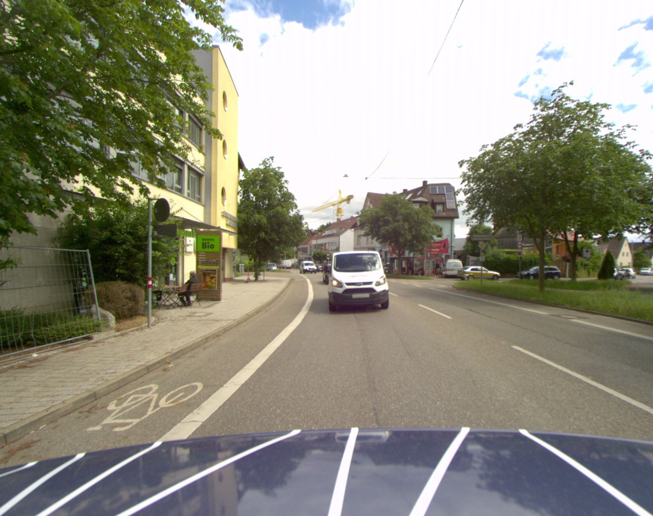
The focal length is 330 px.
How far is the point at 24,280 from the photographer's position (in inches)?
343

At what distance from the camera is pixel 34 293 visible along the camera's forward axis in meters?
8.92

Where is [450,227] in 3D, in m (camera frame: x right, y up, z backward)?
(15.99, 3.88, -40.67)

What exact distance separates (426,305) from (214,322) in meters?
7.50

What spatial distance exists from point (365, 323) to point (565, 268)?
35.9 meters

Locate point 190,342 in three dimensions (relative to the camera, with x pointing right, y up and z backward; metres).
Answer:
(-2.95, -1.88, -7.53)

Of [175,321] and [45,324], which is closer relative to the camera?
[45,324]

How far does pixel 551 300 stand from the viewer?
12077 mm

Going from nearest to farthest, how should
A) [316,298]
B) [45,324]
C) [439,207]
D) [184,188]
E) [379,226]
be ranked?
[45,324] → [316,298] → [184,188] → [379,226] → [439,207]

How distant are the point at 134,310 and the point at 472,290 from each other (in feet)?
51.7

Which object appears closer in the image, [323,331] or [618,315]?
[323,331]

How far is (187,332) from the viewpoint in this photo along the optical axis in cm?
868

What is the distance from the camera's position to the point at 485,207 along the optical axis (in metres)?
15.7

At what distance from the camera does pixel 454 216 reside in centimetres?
4000

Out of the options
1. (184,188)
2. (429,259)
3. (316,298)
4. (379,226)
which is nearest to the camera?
(316,298)

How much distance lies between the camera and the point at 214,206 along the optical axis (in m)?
21.4

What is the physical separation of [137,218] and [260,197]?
17843mm

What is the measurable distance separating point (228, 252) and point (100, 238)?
1819 centimetres

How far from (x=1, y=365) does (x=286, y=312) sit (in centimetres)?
715

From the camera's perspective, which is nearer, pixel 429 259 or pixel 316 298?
pixel 316 298

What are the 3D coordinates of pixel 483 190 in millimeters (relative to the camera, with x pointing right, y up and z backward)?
(7457, 3157, -14880)

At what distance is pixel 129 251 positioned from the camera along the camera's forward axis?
31.7 ft

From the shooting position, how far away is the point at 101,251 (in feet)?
31.5
